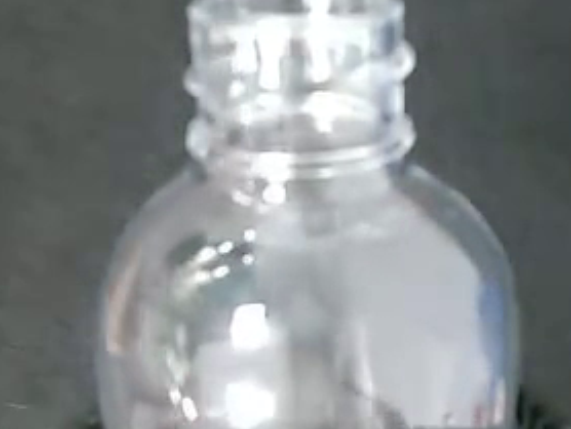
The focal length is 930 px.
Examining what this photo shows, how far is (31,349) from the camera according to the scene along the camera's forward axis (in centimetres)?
22.8

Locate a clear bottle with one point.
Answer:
(305, 388)

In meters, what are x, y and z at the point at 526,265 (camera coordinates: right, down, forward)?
(0.059, 0.013, 0.225)

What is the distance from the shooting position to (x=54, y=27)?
0.219 metres

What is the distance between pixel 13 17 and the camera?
8.62 inches

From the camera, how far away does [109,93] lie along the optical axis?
0.724ft

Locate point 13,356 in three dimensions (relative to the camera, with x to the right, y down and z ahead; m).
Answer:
(-0.065, 0.034, 0.229)

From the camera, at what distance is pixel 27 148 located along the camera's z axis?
0.222 metres

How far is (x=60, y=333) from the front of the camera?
228 millimetres

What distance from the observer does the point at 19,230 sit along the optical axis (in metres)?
0.225

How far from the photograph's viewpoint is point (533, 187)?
223 millimetres
